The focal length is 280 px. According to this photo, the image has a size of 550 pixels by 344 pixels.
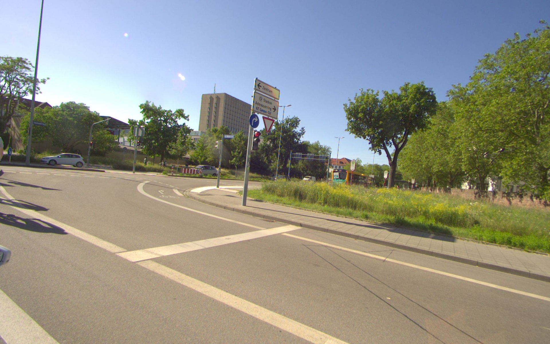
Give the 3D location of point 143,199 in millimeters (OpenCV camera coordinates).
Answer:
(-5260, 772, 11220)

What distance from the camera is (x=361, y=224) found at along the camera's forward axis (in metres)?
10.7

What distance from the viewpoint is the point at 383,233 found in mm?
9417

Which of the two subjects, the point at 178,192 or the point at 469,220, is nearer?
the point at 469,220

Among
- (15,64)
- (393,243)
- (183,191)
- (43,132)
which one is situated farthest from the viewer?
(15,64)

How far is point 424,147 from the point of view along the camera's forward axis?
45884mm

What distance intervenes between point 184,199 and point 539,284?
40.7 feet

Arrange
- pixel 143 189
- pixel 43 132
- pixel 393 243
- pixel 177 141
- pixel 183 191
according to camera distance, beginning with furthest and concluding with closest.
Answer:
pixel 177 141 → pixel 43 132 → pixel 183 191 → pixel 143 189 → pixel 393 243

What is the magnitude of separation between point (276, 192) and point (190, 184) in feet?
23.2

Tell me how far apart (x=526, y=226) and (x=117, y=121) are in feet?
265

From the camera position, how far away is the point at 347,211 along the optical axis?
40.2 ft

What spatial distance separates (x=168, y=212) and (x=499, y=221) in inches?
473

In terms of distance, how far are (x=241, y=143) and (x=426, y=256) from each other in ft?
244

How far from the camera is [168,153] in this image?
169ft

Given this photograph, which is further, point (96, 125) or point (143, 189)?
point (96, 125)

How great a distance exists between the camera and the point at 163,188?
16.2 m

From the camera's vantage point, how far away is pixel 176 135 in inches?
2076

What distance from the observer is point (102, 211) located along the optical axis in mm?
7966

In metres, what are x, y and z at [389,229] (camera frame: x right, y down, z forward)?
(4.12, 1.73, 10.30)

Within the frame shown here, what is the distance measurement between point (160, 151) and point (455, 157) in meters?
46.6

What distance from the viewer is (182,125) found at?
180 feet

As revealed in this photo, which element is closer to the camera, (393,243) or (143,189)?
(393,243)

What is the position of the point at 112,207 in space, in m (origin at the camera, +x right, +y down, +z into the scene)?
(-5.05, 0.83, 8.71)
